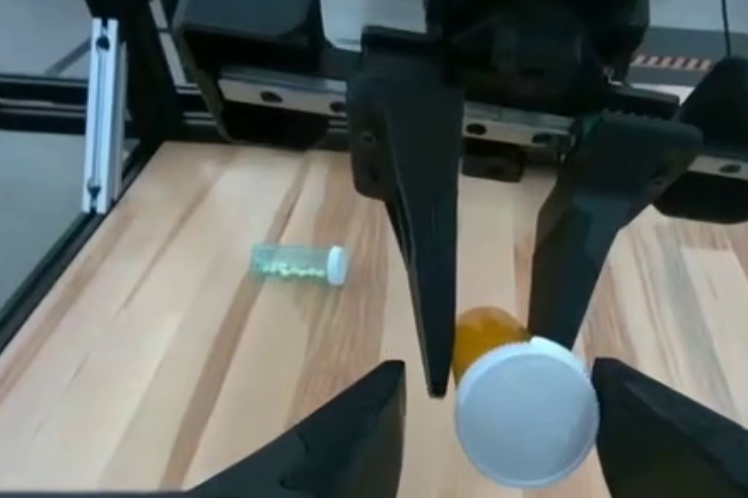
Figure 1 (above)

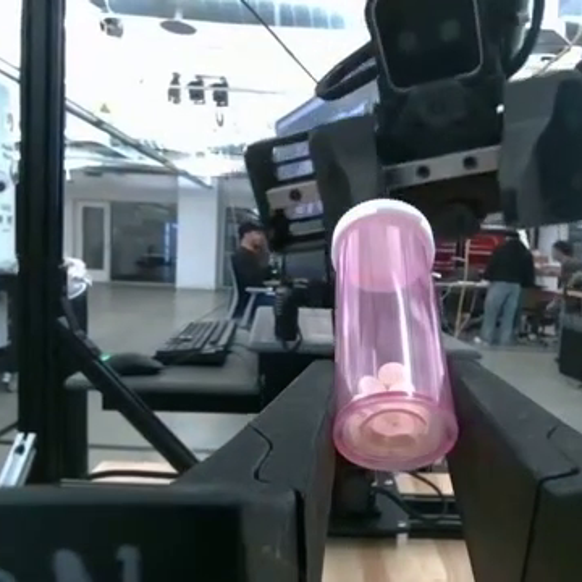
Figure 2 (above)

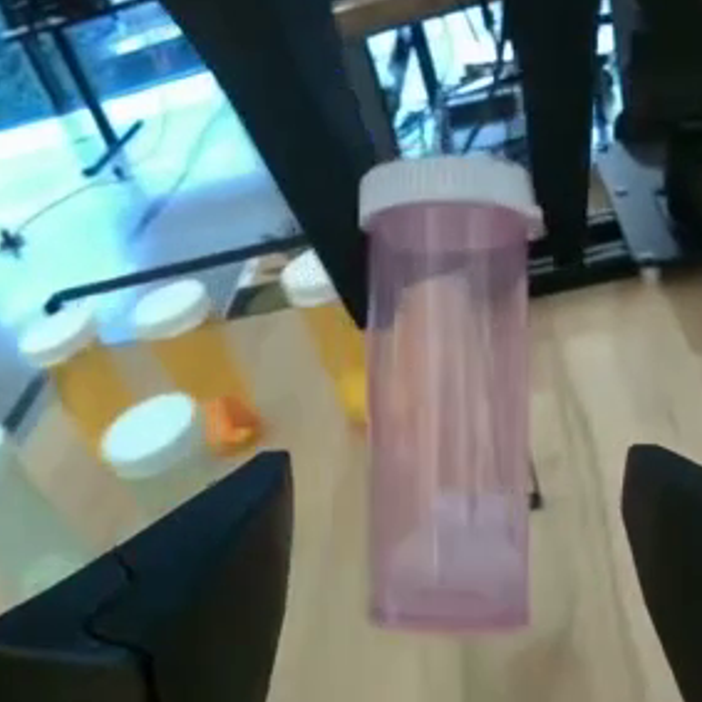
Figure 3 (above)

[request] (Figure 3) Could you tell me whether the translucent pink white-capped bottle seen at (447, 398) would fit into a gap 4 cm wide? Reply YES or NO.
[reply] YES
